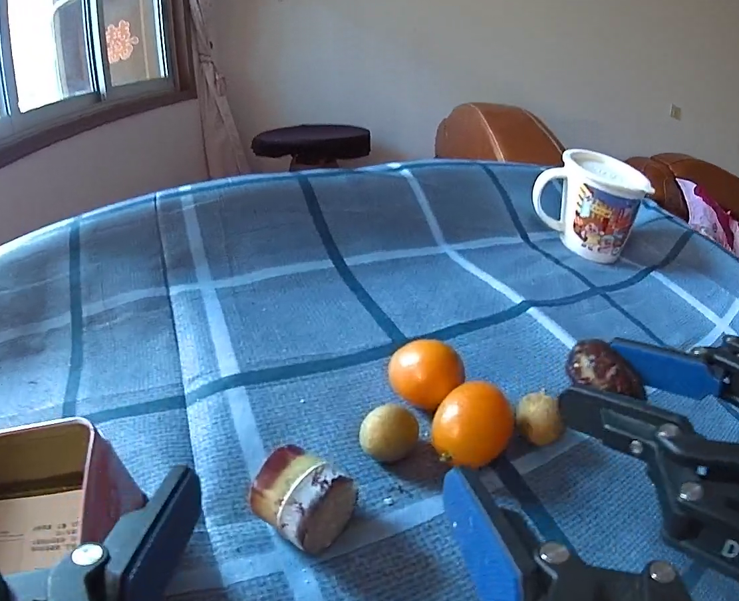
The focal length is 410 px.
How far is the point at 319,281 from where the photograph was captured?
0.985ft

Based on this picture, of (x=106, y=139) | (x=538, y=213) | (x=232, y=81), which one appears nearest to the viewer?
(x=538, y=213)

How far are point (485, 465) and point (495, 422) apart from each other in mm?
27

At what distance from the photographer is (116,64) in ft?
4.530

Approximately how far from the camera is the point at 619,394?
129 millimetres

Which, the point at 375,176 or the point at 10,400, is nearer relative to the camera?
the point at 10,400

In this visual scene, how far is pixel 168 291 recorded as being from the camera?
0.270 m

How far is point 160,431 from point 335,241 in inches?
8.24

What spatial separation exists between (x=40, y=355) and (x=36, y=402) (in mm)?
49

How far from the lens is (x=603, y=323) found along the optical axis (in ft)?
0.928

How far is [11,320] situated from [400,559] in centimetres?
31.6

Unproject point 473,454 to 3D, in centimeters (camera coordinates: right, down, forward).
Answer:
(4.6, 6.4, 16.0)

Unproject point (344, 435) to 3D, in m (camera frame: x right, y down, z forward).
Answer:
(-0.011, 0.063, 0.184)

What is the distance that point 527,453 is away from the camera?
0.590ft

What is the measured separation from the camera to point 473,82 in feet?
6.848

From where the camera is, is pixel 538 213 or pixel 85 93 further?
pixel 85 93

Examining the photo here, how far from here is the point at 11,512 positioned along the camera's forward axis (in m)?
0.119

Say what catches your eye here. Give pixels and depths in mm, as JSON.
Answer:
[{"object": "stool", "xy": [310, 143], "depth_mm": 1849}, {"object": "cut brown chunk", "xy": [305, 506], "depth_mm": 123}]
